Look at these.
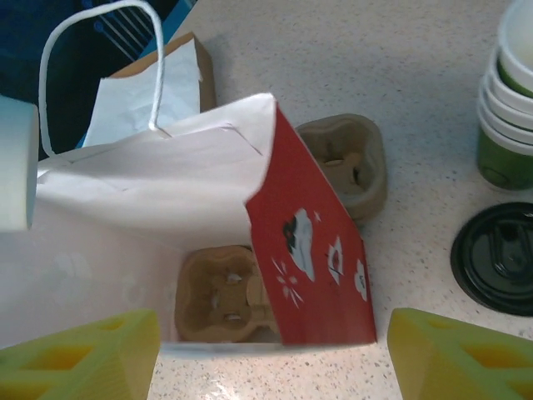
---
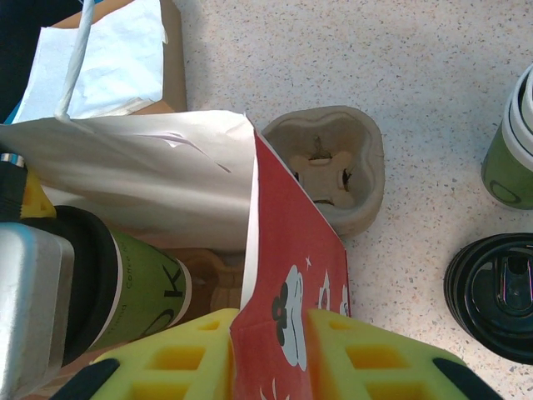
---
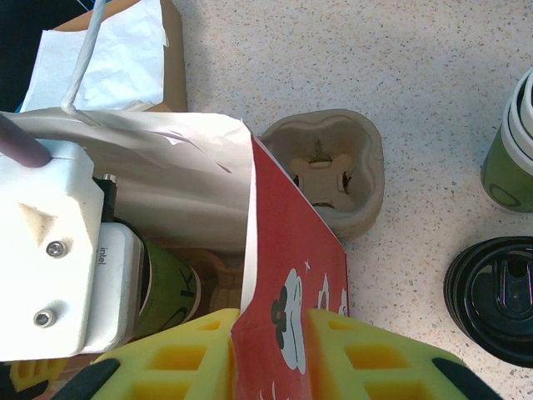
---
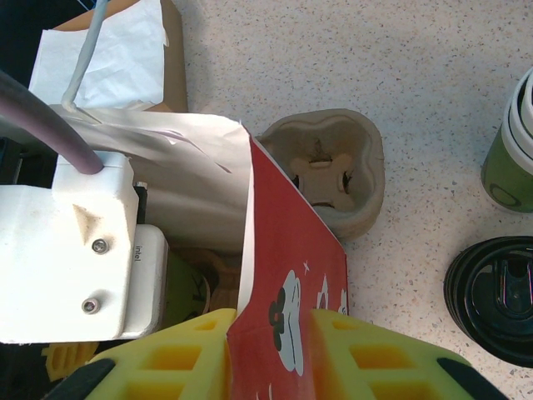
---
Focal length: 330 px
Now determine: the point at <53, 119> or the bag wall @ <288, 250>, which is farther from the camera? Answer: bag wall @ <288, 250>
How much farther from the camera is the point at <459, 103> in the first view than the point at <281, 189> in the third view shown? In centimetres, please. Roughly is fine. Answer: 28
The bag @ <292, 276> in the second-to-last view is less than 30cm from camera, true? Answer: Yes.
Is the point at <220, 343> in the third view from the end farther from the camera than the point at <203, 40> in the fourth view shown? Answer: No.
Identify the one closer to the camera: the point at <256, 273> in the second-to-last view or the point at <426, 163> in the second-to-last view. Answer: point at <256, 273> in the second-to-last view
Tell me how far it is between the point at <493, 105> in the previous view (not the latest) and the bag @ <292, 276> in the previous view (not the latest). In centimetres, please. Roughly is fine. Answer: 33
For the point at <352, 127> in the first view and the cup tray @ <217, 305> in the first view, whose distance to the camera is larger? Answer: cup tray @ <217, 305> in the first view
